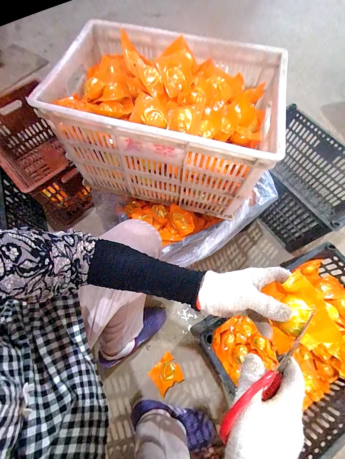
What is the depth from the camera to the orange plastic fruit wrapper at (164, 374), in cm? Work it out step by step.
Opposite edges: (163, 354), (182, 381)
Real span across the line of sight ≈ 10.1 cm
Span in the image = √((182 - 163)² + (381 - 354)²) = 33 px
Focal length ≈ 200 px
Distance from the camera = focal length × real span / span in the image = 200 × 10.1 / 33 = 61.2 cm
